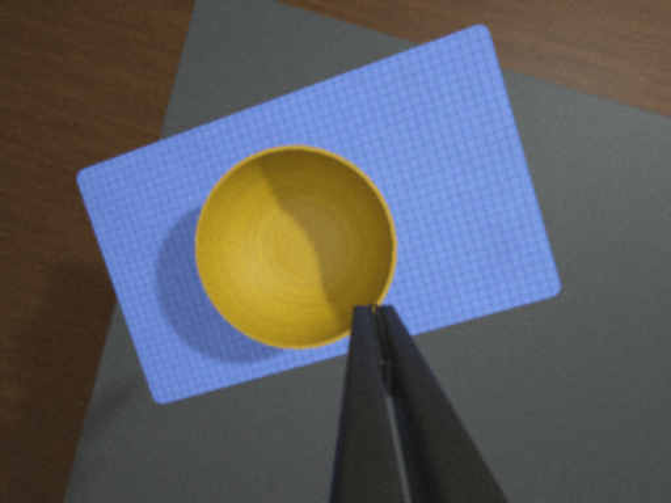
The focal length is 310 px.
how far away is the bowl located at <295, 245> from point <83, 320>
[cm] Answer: Just about 131.1cm.
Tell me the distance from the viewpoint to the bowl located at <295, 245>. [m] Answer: Roughly 0.269m.
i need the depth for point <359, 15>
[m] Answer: That's 1.018m.
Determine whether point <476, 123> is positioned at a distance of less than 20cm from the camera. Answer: nope
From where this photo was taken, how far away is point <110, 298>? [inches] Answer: The depth is 45.6in.
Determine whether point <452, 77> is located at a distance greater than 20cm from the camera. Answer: yep
